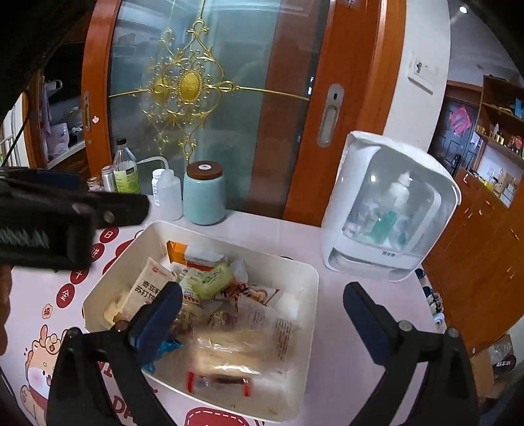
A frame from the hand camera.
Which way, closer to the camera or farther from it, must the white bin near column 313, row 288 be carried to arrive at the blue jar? Farther.
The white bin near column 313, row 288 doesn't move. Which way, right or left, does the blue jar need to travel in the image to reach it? Right.
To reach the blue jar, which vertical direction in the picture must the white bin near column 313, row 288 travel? Up.
